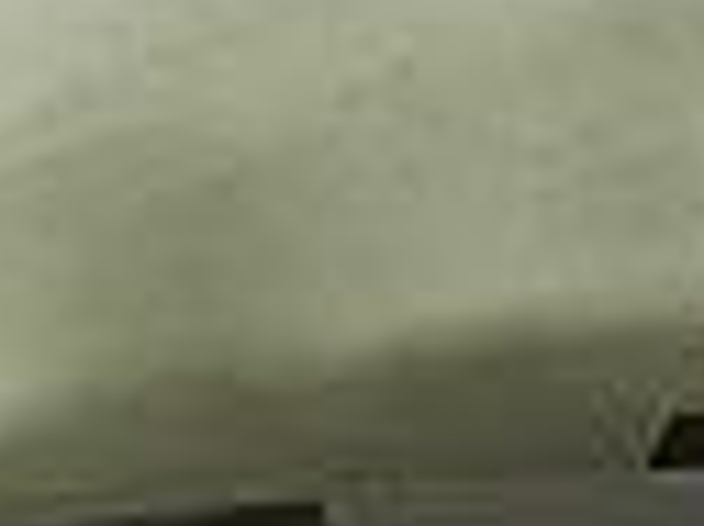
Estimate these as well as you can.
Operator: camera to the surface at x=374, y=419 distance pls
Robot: ~62.3 cm
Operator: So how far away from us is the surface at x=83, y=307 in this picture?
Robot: ~71.6 cm
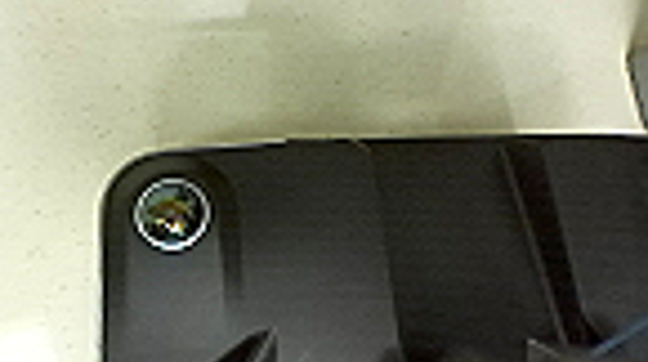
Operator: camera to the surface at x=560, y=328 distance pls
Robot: ~40.1 cm
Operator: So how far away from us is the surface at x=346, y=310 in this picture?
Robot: ~33.5 cm
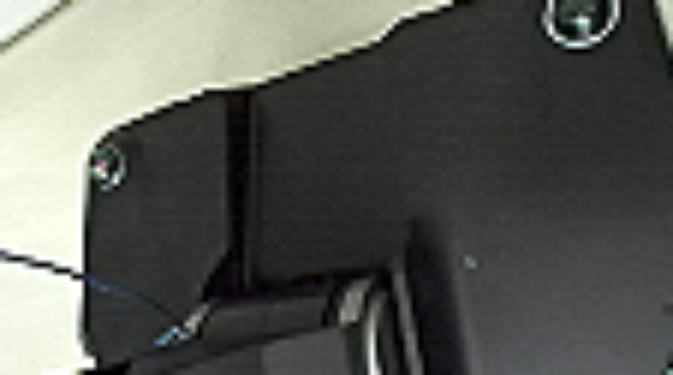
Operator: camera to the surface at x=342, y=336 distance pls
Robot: ~36.9 cm
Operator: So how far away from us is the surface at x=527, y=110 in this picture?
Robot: ~42.9 cm
